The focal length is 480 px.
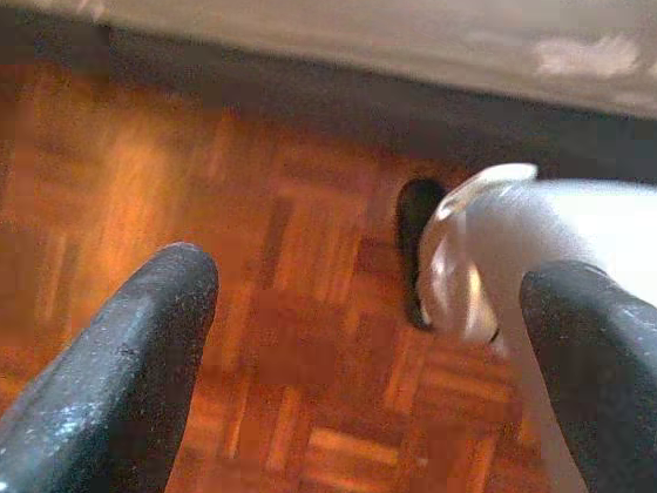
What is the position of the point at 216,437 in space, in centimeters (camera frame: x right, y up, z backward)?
(-16.5, -28.1, -69.4)

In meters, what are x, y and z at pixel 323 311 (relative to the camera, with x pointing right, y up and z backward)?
(-0.008, -0.092, -0.667)

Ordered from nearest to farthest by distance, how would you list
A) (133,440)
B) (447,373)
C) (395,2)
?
(133,440), (395,2), (447,373)

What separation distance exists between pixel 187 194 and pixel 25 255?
10.45 inches

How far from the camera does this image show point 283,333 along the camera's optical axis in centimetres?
67.8

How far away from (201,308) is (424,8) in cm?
24.8

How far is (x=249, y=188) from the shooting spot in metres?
0.664

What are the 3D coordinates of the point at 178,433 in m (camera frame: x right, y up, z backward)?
(-0.027, -0.033, -0.084)

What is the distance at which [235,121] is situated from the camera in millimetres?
652

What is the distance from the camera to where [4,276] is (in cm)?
70.9

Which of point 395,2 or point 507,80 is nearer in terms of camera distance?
point 395,2

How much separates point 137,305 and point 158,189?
2.096 feet

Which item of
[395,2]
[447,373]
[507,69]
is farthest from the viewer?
[447,373]

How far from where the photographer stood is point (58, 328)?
0.698 m

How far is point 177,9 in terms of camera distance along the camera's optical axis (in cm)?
32.6

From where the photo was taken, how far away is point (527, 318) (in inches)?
4.08

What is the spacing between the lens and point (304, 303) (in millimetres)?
670

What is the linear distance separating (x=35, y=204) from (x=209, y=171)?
0.864 ft

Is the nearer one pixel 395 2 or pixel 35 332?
pixel 395 2

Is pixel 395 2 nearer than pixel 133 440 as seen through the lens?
No

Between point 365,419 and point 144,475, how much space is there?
0.647 meters

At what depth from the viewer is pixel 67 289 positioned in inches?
27.26

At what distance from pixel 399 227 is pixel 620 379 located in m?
0.572
